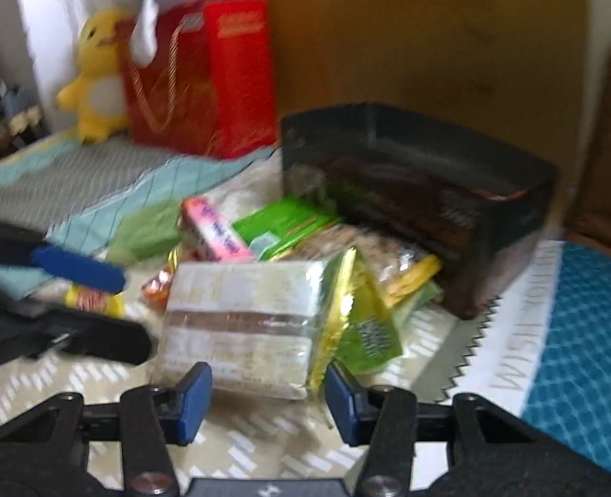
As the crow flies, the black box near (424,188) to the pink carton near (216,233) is 137 mm.
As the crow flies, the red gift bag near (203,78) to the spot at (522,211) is 358 mm.
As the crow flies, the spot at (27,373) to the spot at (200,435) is 132 mm.
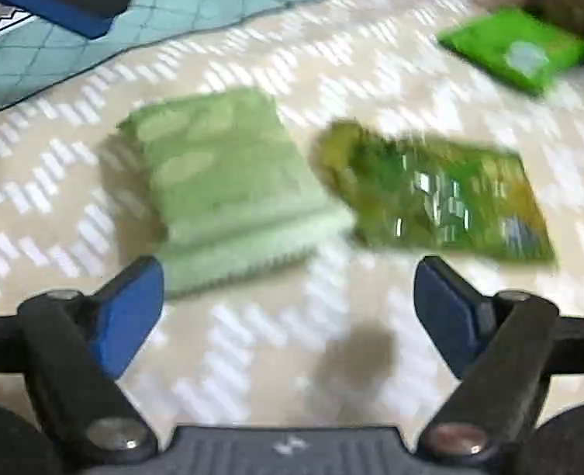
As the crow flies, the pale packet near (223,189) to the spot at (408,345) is 76 mm.
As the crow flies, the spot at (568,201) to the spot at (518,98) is 81 mm.
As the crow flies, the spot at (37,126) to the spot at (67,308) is 163 mm.
